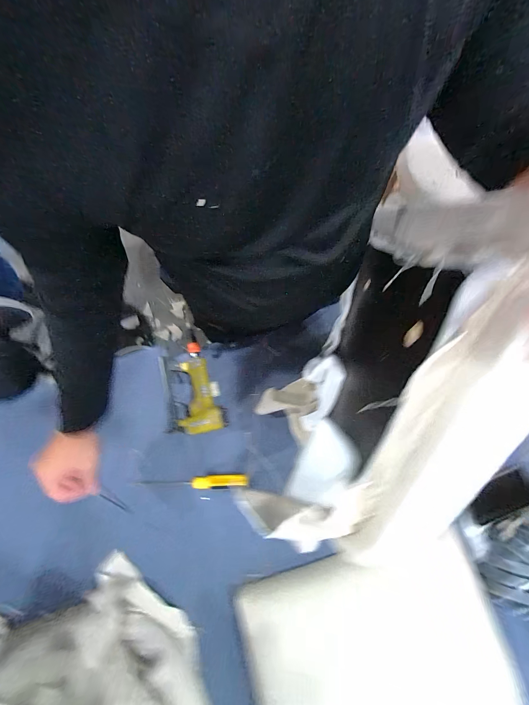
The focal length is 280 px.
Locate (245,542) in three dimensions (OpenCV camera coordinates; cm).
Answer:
(-4.2, 41.3, 60.0)

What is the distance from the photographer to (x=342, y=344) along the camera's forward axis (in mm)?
564

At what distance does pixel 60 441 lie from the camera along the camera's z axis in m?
0.462

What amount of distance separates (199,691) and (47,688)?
1.006ft

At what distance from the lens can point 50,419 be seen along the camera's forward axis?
954mm

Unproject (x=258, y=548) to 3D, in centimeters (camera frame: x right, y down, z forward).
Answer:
(-1.3, 42.0, 59.1)

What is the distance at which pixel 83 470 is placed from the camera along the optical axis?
0.493 m

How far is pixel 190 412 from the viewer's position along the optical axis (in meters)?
0.631

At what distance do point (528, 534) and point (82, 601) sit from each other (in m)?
0.886

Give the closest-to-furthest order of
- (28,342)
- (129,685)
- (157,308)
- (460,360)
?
(460,360), (129,685), (28,342), (157,308)

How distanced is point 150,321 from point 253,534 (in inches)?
47.23

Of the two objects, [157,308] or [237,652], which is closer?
[237,652]

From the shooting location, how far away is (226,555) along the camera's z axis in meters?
0.593

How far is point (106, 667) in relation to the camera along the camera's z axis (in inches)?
15.55

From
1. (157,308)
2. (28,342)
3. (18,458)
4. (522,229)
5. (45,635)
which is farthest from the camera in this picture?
(157,308)

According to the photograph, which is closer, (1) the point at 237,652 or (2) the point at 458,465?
(2) the point at 458,465

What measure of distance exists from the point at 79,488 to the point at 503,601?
0.807 metres

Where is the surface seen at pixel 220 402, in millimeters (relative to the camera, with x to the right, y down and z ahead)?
(-105, 121, 660)

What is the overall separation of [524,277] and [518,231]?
0.034 meters

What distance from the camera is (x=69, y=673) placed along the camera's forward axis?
40.0 centimetres

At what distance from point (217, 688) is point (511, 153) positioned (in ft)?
3.130

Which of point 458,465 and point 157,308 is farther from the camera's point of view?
point 157,308

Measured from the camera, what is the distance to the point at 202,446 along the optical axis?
0.639 meters
